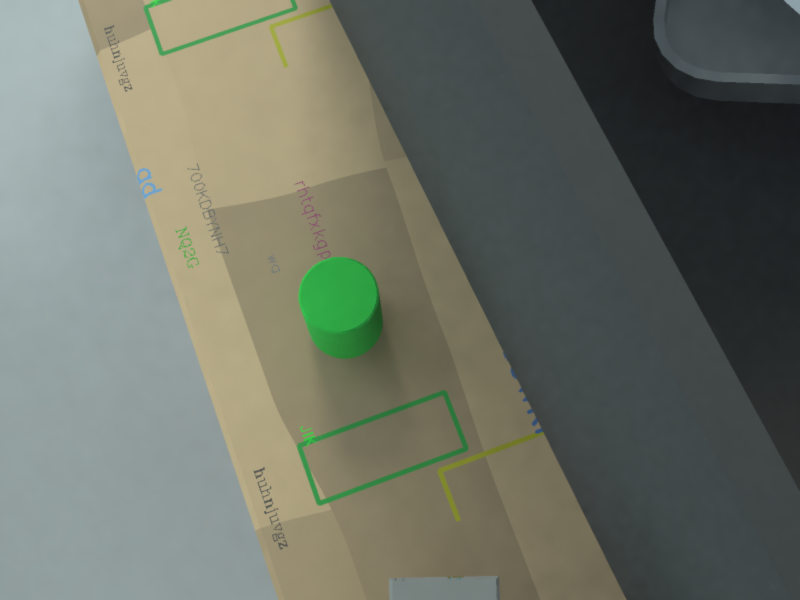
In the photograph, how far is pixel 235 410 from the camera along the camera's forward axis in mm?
415

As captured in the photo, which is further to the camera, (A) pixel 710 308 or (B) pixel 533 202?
(A) pixel 710 308

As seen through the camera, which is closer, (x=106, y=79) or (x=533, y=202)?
(x=533, y=202)

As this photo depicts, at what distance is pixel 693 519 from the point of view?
27.3cm

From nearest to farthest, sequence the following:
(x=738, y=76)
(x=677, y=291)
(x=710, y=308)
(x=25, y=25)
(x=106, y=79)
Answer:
(x=677, y=291), (x=738, y=76), (x=710, y=308), (x=106, y=79), (x=25, y=25)

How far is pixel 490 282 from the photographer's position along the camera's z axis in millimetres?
387

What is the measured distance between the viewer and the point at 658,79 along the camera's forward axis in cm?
44.1

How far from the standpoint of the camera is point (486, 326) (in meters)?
0.421

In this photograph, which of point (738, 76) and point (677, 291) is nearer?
point (677, 291)

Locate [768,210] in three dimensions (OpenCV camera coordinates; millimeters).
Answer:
(121, -29, 427)

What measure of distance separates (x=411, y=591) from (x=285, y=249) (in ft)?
0.507

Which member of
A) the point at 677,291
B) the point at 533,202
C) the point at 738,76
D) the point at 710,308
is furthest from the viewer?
the point at 710,308

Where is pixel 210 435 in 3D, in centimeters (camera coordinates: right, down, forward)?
(-16.8, 12.0, 115.0)

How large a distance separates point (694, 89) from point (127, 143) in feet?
0.620

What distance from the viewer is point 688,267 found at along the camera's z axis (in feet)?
1.384

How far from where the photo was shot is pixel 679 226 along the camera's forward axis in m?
0.426

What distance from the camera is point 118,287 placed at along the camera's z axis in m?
1.191

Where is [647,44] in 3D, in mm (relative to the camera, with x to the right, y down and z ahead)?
(85, -87, 445)

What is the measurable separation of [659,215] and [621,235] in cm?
18.3

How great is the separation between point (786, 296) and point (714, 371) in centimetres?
18.9

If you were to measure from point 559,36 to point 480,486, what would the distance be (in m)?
0.157

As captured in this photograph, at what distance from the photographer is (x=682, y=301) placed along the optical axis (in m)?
0.246

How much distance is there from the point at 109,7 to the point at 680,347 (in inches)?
11.28
